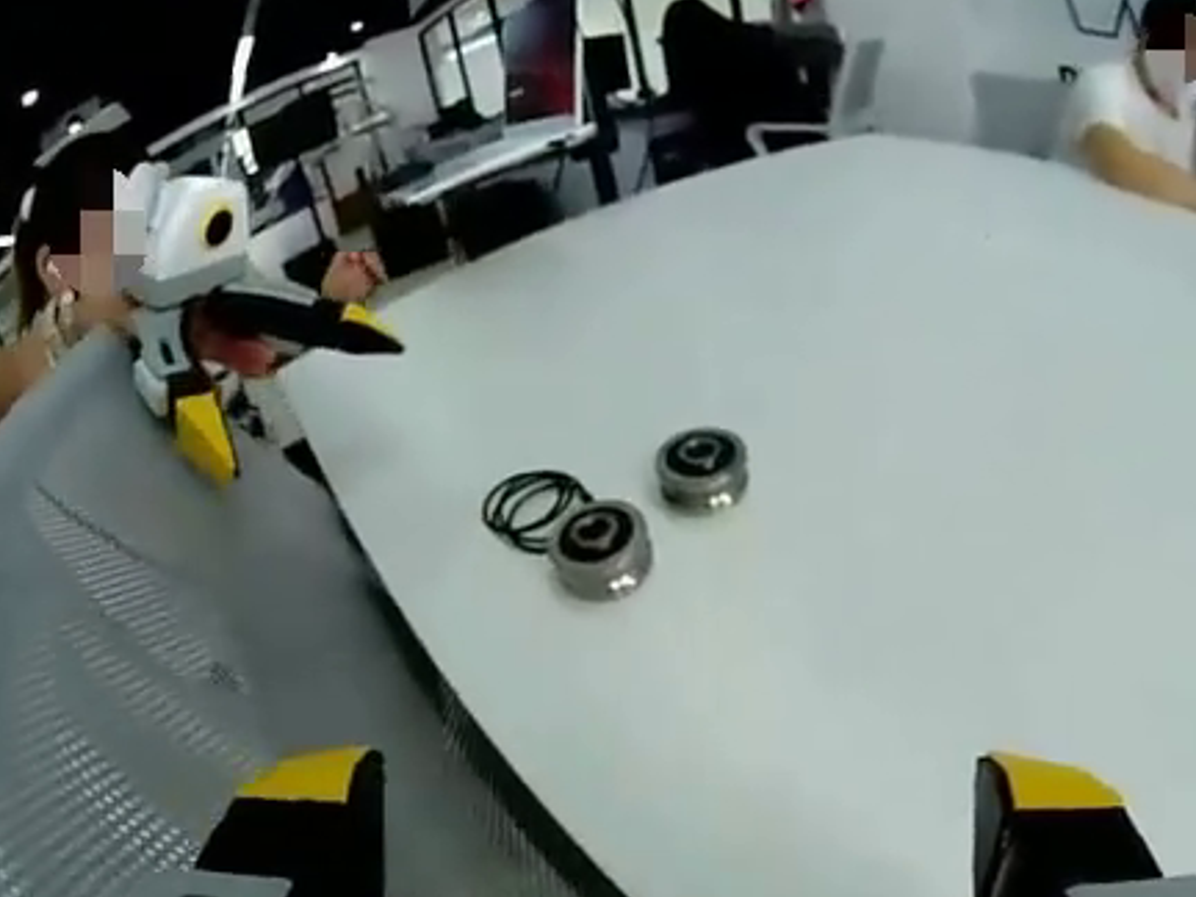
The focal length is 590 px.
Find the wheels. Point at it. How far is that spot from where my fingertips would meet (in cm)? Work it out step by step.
Where the fingertips would meet: at (699, 740), depth ≈ 12.5 cm
Wheels: at (599, 549), depth ≈ 22.6 cm
Forward = object depth - fingertip depth = 22.6 - 12.5 = 10.1 cm
Right of the fingertips ≈ -3.6 cm
Down from the fingertips ≈ -3.2 cm
Straight-line distance = √(forward² + right² + down²) = √(10.1² + (-3.6)² + (-3.2)²) = 11.2 cm
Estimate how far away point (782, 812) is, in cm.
15.6
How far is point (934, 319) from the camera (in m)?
0.374
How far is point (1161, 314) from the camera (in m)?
0.359
